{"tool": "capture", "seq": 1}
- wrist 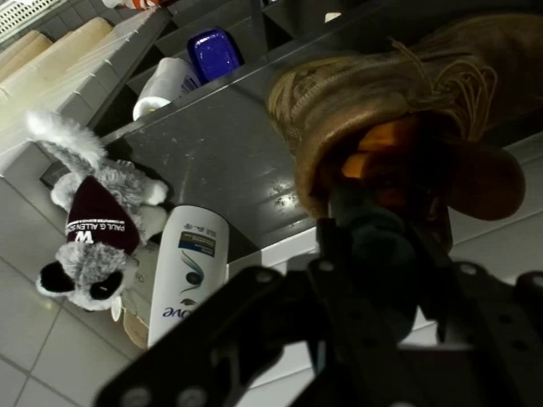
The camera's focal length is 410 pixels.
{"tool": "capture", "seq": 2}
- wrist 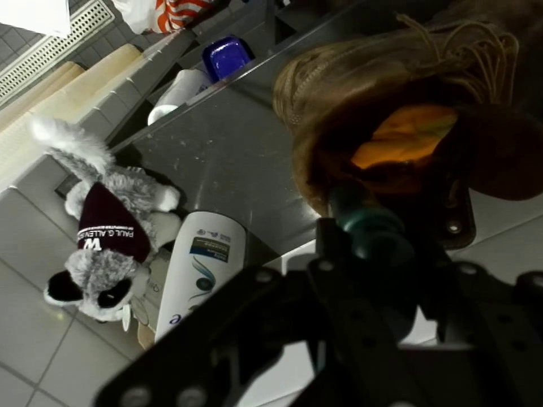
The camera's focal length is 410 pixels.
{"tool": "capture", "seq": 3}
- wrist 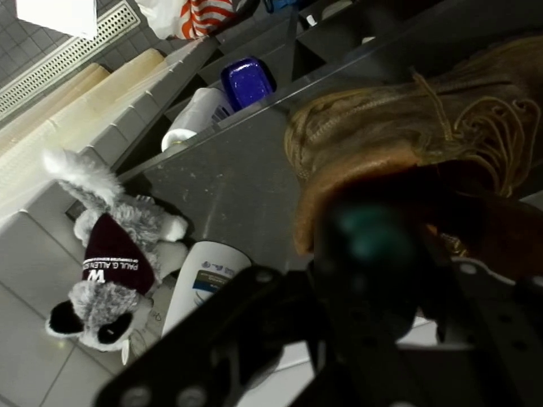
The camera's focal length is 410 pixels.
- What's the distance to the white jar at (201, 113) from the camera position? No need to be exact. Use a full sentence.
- From where the picture was taken, the white jar at (201, 113) is about 23 inches away.
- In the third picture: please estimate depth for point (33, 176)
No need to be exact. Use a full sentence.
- The camera's distance to point (33, 176) comes out to 22 inches.
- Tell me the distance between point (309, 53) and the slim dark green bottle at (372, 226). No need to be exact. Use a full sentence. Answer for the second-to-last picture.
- The distance of point (309, 53) from the slim dark green bottle at (372, 226) is about 9 inches.
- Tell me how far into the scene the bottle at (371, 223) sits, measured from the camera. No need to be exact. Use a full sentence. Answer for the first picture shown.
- The camera's distance to the bottle at (371, 223) comes out to 6 inches.
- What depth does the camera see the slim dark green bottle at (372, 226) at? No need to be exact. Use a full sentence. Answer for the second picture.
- Relative to the camera, the slim dark green bottle at (372, 226) sits at a depth of 6 inches.
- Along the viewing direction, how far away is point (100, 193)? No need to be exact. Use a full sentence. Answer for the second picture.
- Measured from the camera, point (100, 193) is 16 inches away.
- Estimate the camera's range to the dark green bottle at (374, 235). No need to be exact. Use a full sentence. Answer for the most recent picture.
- The camera is separated from the dark green bottle at (374, 235) by 6 inches.
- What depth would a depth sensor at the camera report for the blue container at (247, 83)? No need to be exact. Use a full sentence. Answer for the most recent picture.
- Looking through the camera, the blue container at (247, 83) is about 26 inches away.
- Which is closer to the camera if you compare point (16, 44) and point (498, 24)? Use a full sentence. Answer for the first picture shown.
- Between point (16, 44) and point (498, 24), the one more in the foreground is point (498, 24).
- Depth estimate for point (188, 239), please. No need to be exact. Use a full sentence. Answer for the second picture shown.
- The camera sees point (188, 239) at a depth of 17 inches.
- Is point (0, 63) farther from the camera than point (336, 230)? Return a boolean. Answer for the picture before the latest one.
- true
